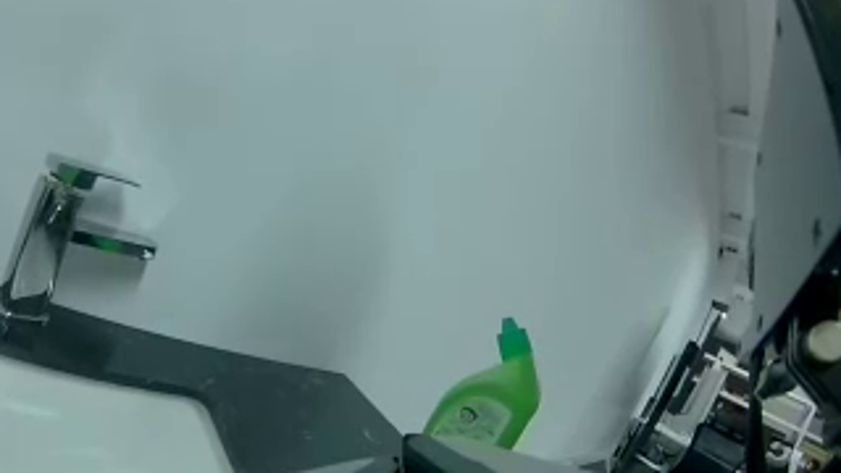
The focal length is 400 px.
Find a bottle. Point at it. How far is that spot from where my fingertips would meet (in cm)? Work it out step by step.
Where the fingertips would meet: at (428, 430), depth ≈ 11.0 cm
Bottle: at (490, 405), depth ≈ 34.9 cm
Forward = object depth - fingertip depth = 34.9 - 11.0 = 23.9 cm
Right of the fingertips ≈ 7.4 cm
Down from the fingertips ≈ 9.4 cm
Distance = √(forward² + right² + down²) = √(23.9² + 7.4² + 9.4²) = 26.7 cm
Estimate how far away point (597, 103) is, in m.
0.983
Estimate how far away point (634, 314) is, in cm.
184.9
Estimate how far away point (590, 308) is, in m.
1.380
